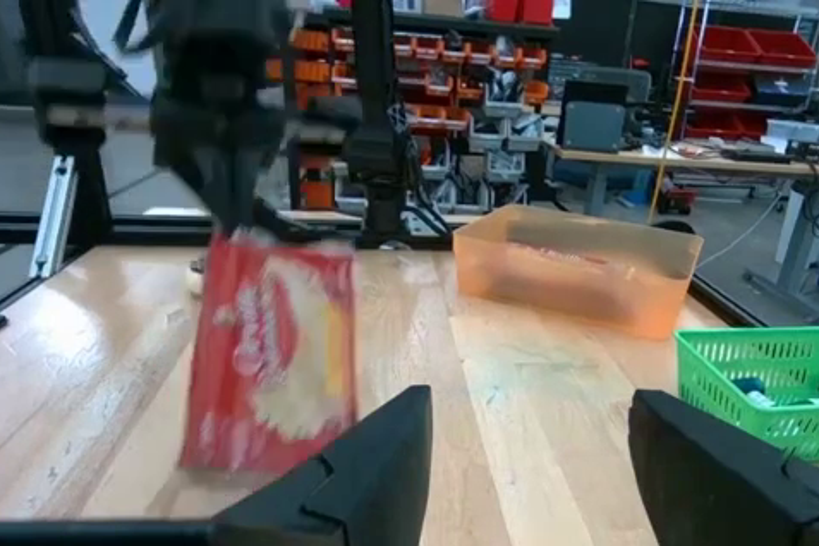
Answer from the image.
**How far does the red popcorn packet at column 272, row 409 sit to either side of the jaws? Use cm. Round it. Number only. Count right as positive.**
-13

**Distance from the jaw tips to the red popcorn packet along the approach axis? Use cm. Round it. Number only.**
19

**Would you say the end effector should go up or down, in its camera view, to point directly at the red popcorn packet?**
down

